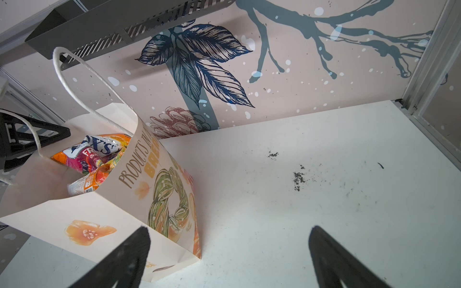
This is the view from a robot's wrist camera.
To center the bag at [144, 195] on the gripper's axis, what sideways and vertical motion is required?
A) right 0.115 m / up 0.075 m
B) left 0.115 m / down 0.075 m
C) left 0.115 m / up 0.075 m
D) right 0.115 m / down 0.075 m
B
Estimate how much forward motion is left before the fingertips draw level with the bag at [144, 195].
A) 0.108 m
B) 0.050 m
A
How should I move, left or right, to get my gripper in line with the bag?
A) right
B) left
B
